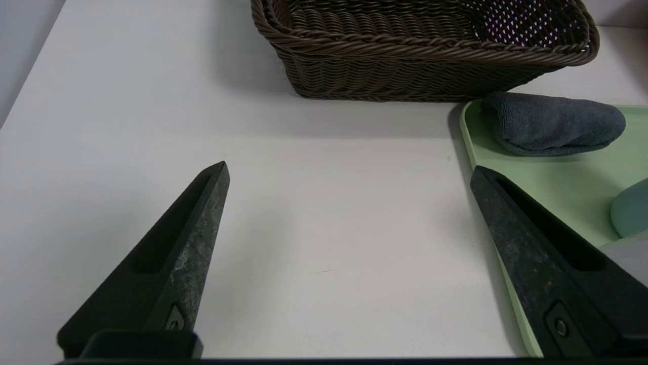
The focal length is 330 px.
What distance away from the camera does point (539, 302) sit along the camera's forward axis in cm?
8.7

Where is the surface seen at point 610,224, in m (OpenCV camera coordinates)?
(0.272, 0.038, 0.305)

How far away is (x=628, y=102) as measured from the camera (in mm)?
399

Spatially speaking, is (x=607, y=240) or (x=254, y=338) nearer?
(x=254, y=338)

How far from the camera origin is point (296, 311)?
24.1 centimetres

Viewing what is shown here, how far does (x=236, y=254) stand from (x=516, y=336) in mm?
226

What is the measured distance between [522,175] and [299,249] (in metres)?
0.232

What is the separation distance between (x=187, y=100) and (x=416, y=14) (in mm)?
298

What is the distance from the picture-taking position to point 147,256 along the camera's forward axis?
0.080 m

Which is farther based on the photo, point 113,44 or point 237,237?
point 113,44

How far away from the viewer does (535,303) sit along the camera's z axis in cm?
8.9

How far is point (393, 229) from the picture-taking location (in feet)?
0.923

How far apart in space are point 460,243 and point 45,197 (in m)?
0.346

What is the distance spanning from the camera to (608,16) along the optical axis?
18.07 inches

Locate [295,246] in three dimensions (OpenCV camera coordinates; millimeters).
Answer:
(-23, 50, 265)

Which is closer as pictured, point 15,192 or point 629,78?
point 15,192

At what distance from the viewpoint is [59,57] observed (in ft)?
1.091

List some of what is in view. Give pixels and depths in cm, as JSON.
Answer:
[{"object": "dark brown basket", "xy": [420, 66], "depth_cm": 28.0}, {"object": "grey cloth", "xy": [552, 123], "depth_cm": 29.8}]
